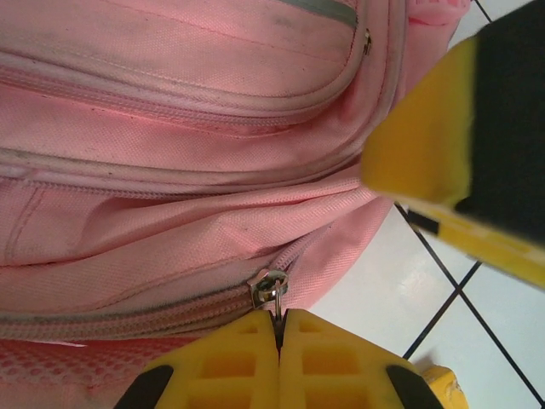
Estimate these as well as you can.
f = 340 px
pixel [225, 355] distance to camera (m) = 0.07
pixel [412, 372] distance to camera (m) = 0.06
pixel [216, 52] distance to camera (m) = 0.13
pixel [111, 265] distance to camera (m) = 0.11
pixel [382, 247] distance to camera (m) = 0.20
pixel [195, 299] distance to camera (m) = 0.11
